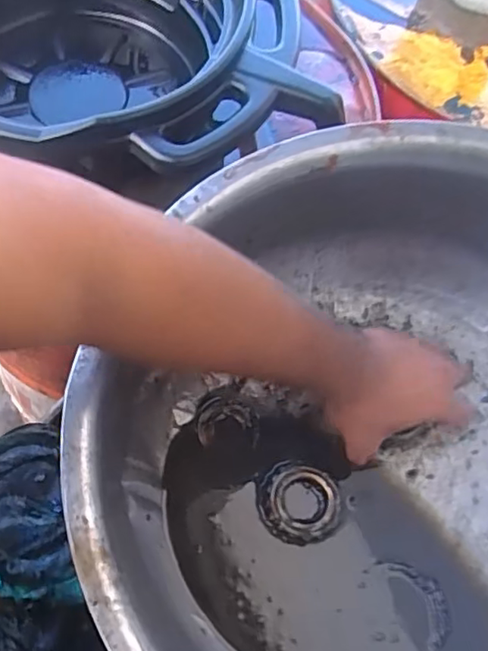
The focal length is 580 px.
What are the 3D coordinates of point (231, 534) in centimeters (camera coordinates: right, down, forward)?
(-1.3, 18.8, 50.7)

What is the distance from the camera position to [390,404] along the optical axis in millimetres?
486

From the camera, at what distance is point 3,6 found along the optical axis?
0.748m

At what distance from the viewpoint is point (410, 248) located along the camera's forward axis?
2.017 ft

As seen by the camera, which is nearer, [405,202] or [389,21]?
[405,202]

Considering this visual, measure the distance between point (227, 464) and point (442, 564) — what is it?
20.7cm

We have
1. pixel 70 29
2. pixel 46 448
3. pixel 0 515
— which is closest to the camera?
pixel 0 515

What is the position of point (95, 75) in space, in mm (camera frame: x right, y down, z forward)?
(-195, -313, 760)

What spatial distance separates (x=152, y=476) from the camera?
50.0cm

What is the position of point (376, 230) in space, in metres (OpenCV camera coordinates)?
(0.116, -0.083, 0.596)

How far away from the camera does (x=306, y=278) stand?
2.002 feet

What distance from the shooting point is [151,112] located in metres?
0.549

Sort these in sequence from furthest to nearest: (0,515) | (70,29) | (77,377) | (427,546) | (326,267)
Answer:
(70,29)
(326,267)
(427,546)
(0,515)
(77,377)

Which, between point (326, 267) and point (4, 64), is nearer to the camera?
point (326, 267)

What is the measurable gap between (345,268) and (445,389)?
0.558ft

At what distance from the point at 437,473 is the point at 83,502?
0.348 metres

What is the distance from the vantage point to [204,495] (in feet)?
1.713

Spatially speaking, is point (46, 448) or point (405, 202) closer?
point (46, 448)

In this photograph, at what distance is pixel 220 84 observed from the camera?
602 millimetres

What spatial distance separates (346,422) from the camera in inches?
19.49

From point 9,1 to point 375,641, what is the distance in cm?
82.8

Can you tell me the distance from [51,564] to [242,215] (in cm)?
33.6

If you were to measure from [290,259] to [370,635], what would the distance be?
13.41 inches
